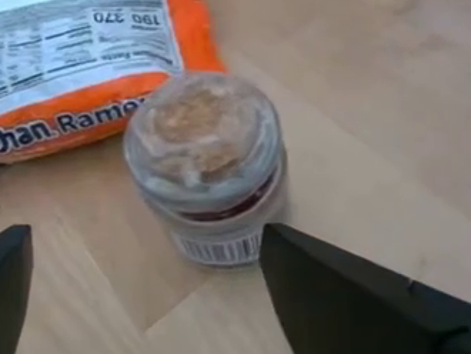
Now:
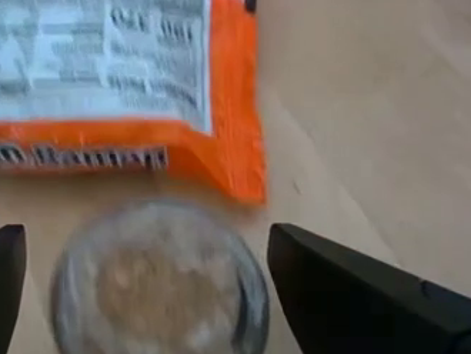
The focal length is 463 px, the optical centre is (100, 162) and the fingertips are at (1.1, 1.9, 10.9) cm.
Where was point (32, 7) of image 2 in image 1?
[33, 26]
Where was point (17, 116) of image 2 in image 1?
[39, 98]
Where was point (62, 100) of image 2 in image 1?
[71, 79]
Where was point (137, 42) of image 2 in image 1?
[117, 30]
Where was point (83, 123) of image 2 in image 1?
[91, 89]
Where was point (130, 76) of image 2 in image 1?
[118, 52]
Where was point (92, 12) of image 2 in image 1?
[79, 19]
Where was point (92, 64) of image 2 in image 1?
[87, 52]
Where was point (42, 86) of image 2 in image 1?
[53, 73]
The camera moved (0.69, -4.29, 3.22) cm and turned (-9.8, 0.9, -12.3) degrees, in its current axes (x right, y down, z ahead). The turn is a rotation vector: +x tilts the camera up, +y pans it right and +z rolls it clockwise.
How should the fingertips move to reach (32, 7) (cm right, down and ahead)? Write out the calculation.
In image 1: (33, 26)
Lens distortion: small
With the camera's turn undone = (33, 26) rotated by (9.8, -0.9, 12.3) degrees = (62, -79)
Shift in y = -79 - 7 = -86 px
Pixels from centre = -79 - 162 = -241 px
Depth = (focal length · move down - pixels from centre · move ahead) / shift = (463 · (-4.29) - (-241) · 3.22) / (-86) = (-1986.27 - (-776.02)) / (-86) = -1210.25 / (-86) = 14.1 cm
Right of the camera = (x - centre x) · depth / focal length = (32 - 100) · 14.1 / 463 = -2.1 cm
Down from the camera = (y - centre y) · depth / focal length = (7 - 162) · 14.1 / 463 = -4.7 cm
Offset = (right, down, depth) - fingertips = (-2.1, -4.7, 14.1) - (1.1, 1.9, 10.9) = (-3.2, -6.6, 3.2) cm
If I closed now, would that point be between the fingertips? no
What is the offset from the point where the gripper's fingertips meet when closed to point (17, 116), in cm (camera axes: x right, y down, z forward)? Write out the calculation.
In image 1: (39, 98)
Lens distortion: small
With the camera's turn undone = (39, 98) rotated by (9.8, -0.9, 12.3) degrees = (53, 2)
Shift in y = 2 - 116 = -114 px
Pixels from centre = 2 - 162 = -160 px
Depth = (focal length · move down - pixels from centre · move ahead) / shift = (463 · (-4.29) - (-160) · 3.22) / (-114) = (-1986.27 - (-515.2)) / (-114) = -1471.07 / (-114) = 12.9 cm
Right of the camera = (x - centre x) · depth / focal length = (17 - 100) · 12.9 / 463 = -2.3 cm
Down from the camera = (y - centre y) · depth / focal length = (116 - 162) · 12.9 / 463 = -1.3 cm
Offset = (right, down, depth) - fingertips = (-2.3, -1.3, 12.9) - (1.1, 1.9, 10.9) = (-3.4, -3.2, 2.0) cm
If I closed now, would that point be between the fingertips? no
